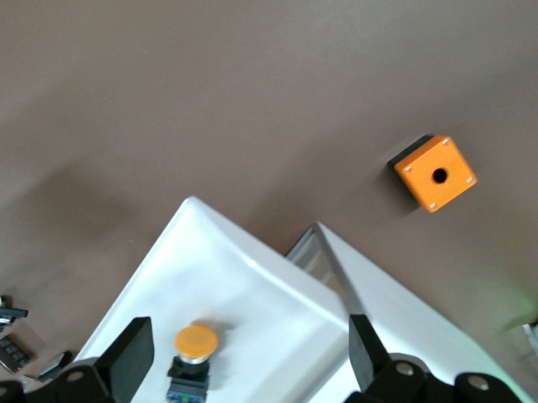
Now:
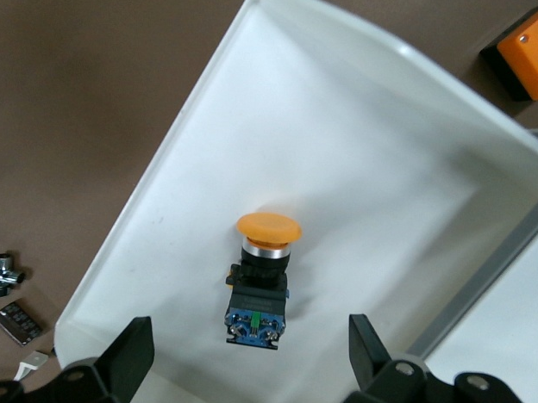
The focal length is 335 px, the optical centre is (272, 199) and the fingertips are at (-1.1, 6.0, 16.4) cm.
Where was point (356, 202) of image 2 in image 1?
[256, 320]
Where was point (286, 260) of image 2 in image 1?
[205, 363]
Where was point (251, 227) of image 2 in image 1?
[182, 345]
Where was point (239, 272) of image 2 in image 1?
[175, 370]
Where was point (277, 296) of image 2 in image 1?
[199, 385]
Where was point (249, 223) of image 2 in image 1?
[182, 341]
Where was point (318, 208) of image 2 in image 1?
[231, 323]
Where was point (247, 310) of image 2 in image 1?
[179, 392]
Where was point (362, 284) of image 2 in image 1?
[261, 369]
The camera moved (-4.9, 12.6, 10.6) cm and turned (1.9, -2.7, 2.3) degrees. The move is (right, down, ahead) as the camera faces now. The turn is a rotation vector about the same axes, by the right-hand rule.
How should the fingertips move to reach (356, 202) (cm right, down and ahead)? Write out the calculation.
Match in image 1: (256, 320)
Lens distortion: small
Without the rotation = (256, 320) rotated by (-1.9, 2.7, -2.3) degrees = (277, 333)
Parallax in y = 333 - 202 = 131 px
Pixels from centre = 333 - 199 = 134 px
Depth = (focal length * move down - pixels from centre * move ahead) / parallax = (335 * 12.6 - 134 * 10.6) / 131 = (4221 - 1420.4) / 131 = 2800.6 / 131 = 21.4 cm
Right of the camera = (x - centre x) * depth / focal length = (356 - 272) * 21.4 / 335 = 5.4 cm
Down from the camera = (y - centre y) * depth / focal length = (202 - 199) * 21.4 / 335 = 0.2 cm
From the fingertips = (right, down, depth) - fingertips = (5.4, 0.2, 21.4) - (-1.1, 6.0, 16.4) = (6.5, -5.8, 5.0) cm
Between the fingers? no
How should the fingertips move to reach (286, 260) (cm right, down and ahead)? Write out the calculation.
Match in image 1: (205, 363)
Lens distortion: small
Without the rotation = (205, 363) rotated by (-1.9, 2.7, -2.3) degrees = (227, 378)
Parallax in y = 378 - 260 = 118 px
Pixels from centre = 378 - 199 = 179 px
Depth = (focal length * move down - pixels from centre * move ahead) / parallax = (335 * 12.6 - 179 * 10.6) / 118 = (4221 - 1897.4) / 118 = 2323.6 / 118 = 19.7 cm
Right of the camera = (x - centre x) * depth / focal length = (286 - 272) * 19.7 / 335 = 0.8 cm
Down from the camera = (y - centre y) * depth / focal length = (260 - 199) * 19.7 / 335 = 3.6 cm
From the fingertips = (right, down, depth) - fingertips = (0.8, 3.6, 19.7) - (-1.1, 6.0, 16.4) = (1.9, -2.4, 3.3) cm
Between the fingers? no
